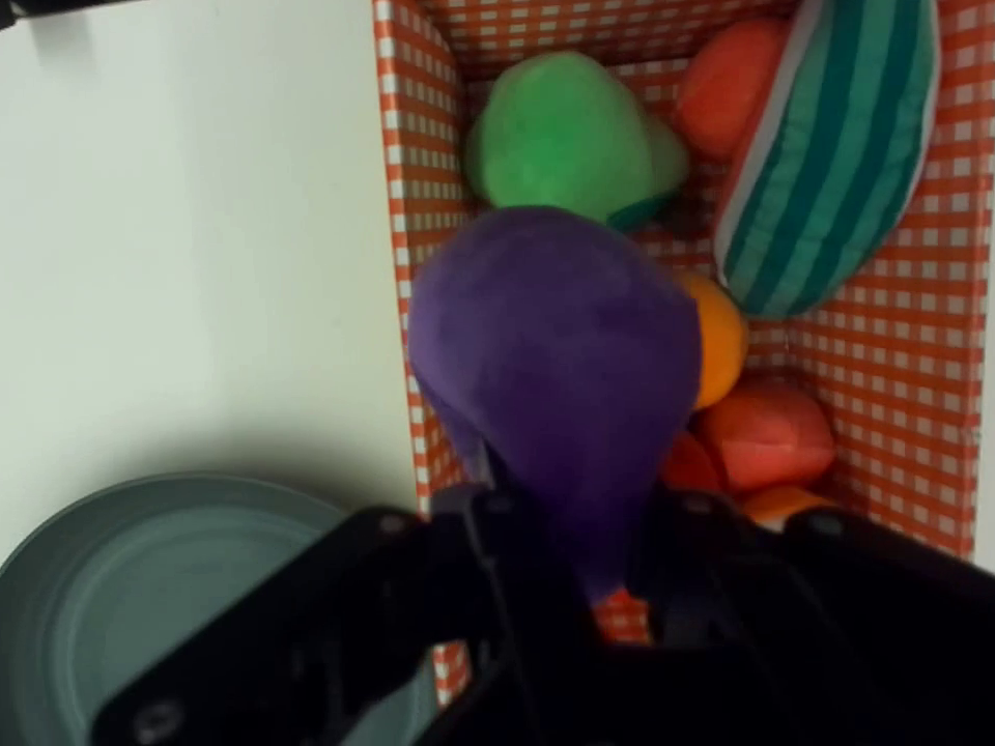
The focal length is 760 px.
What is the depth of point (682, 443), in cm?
30.2
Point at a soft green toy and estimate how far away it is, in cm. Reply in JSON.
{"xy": [570, 148], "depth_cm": 25.8}
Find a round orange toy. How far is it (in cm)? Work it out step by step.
Location: (764, 431)
Edges: (722, 464), (819, 406)
Apparent size = √((819 − 722)² + (464 − 406)²) = 113 px
Actual size ≈ 4.7 cm
Distance = focal length × actual size ÷ apparent size = 760 × 4.7 ÷ 113 = 31.6 cm
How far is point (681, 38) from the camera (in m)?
0.29
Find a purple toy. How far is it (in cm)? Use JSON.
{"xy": [552, 333], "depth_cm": 14.2}
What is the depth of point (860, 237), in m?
0.24
